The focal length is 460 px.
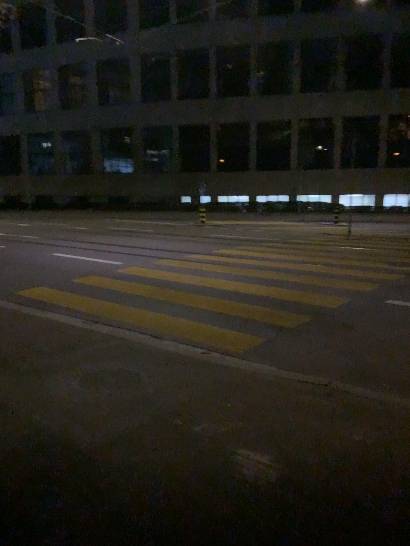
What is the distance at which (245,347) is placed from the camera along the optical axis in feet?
15.7

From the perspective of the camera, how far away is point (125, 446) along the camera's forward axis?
2799 mm

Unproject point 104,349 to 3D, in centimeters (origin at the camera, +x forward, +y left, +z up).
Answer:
(472, 103, -86)

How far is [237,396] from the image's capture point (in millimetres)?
3488

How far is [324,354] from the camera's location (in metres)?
4.47

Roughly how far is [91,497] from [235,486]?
731mm

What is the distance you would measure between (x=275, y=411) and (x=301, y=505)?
1.02 metres

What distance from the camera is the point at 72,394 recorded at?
11.7 ft

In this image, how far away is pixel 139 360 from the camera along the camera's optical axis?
4406 mm

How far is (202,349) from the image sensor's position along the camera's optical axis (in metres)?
4.76

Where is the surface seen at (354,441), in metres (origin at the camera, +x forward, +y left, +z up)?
(2.76, -0.91, -1.06)

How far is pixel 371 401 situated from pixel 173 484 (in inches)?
65.7

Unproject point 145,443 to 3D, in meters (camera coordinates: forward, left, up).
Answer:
(2.82, 0.36, -1.09)

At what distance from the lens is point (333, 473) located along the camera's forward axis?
8.04 feet

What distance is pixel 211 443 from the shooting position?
2.80 metres

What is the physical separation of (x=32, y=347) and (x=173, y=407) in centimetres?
207
